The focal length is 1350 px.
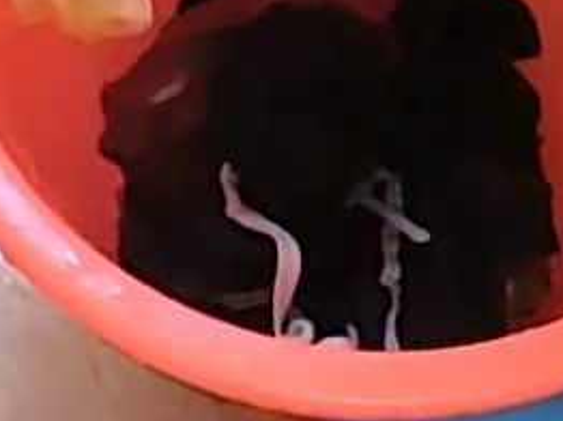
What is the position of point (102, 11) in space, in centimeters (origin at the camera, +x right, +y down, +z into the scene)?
(-7.0, -7.7, 52.4)

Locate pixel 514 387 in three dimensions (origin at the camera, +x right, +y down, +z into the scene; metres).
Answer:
(0.070, 0.053, 0.405)

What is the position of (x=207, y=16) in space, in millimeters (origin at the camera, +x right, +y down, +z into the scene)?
(-36, -93, 644)

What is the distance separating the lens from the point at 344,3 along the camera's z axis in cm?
62.0

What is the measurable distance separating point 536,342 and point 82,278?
13.6 centimetres

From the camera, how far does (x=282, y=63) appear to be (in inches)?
24.47

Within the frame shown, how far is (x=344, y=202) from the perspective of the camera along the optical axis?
63.1 cm

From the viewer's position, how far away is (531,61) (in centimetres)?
71.4

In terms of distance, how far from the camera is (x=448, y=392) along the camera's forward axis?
0.405m

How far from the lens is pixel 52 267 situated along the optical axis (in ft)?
1.346

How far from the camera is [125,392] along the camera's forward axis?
2.247 ft

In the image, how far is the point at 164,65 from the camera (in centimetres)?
64.8

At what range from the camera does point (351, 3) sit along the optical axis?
62.1 cm
